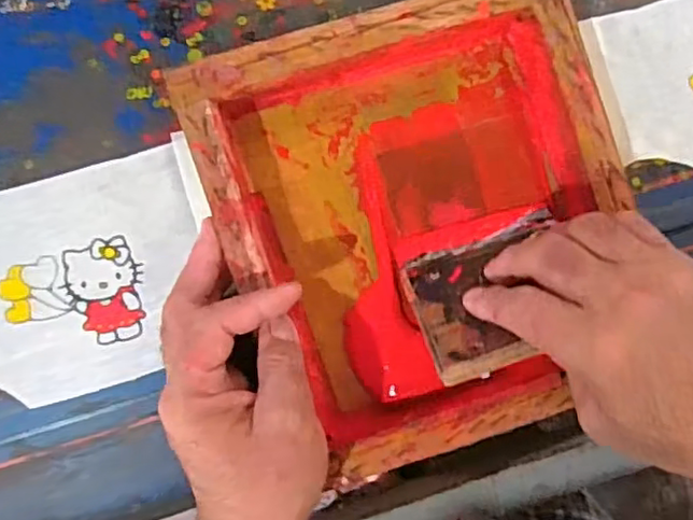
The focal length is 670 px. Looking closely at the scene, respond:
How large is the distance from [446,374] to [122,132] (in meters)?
0.253

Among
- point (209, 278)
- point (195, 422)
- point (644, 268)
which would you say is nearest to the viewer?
point (644, 268)

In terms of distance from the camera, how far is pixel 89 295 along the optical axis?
1.410 feet

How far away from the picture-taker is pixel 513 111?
431 mm

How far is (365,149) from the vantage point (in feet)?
1.419

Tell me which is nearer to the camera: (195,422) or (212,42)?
(195,422)

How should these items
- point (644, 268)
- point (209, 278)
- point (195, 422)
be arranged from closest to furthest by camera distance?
point (644, 268), point (195, 422), point (209, 278)

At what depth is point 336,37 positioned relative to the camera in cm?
38.9

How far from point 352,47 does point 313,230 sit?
0.115 metres

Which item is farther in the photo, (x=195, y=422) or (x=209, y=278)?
(x=209, y=278)

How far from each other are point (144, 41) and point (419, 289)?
0.768ft

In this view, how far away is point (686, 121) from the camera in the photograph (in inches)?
16.97

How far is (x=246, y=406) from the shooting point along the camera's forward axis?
1.138ft

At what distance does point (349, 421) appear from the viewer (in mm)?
420

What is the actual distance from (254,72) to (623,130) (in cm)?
24.0

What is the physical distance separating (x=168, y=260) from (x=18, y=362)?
0.360ft

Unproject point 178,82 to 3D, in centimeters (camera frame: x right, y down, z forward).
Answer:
(-9.5, -10.1, 38.7)

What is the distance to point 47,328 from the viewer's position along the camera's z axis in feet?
1.409

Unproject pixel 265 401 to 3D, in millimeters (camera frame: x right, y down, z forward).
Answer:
(-41, 72, 348)

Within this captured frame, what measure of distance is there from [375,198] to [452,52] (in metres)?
0.106

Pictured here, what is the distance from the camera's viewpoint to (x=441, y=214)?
1.441ft

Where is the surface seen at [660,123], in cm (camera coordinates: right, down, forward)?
(20.6, -9.0, 43.3)
